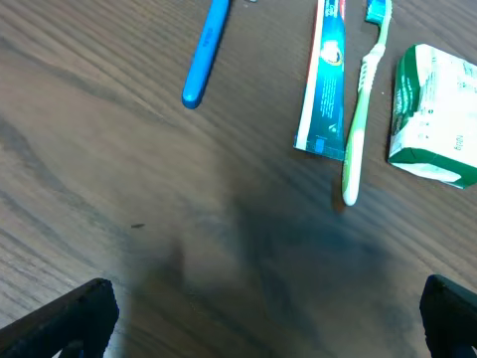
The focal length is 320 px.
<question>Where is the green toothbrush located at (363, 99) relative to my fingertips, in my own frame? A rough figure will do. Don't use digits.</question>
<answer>seven centimetres right, three centimetres up, fifteen centimetres forward</answer>
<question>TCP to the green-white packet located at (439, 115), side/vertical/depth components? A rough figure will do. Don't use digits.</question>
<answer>eleven centimetres right, two centimetres up, twelve centimetres forward</answer>
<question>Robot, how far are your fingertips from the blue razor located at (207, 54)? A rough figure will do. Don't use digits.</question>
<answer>sixteen centimetres</answer>
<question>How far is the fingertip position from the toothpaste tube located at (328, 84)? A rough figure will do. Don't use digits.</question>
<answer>sixteen centimetres</answer>
